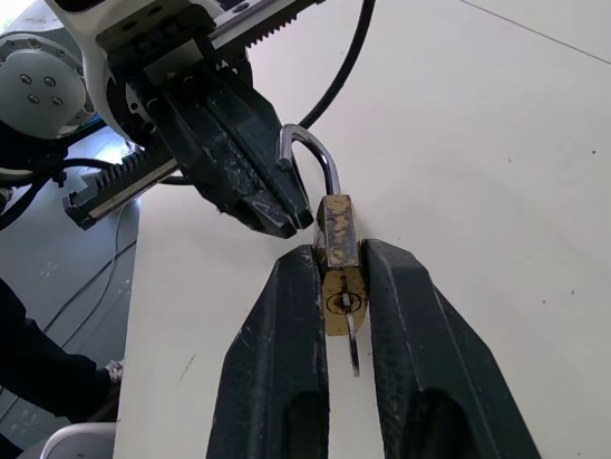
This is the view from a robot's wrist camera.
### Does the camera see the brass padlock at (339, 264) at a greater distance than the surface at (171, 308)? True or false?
False.

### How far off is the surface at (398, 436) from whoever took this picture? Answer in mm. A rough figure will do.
66 mm.

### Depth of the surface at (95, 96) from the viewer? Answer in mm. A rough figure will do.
150 mm.

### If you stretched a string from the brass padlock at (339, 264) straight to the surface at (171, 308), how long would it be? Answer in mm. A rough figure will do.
221 mm.

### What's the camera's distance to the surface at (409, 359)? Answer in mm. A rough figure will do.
64 mm.

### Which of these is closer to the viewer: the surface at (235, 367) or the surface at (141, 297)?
The surface at (235, 367).

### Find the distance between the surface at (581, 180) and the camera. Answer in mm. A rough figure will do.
249 mm.

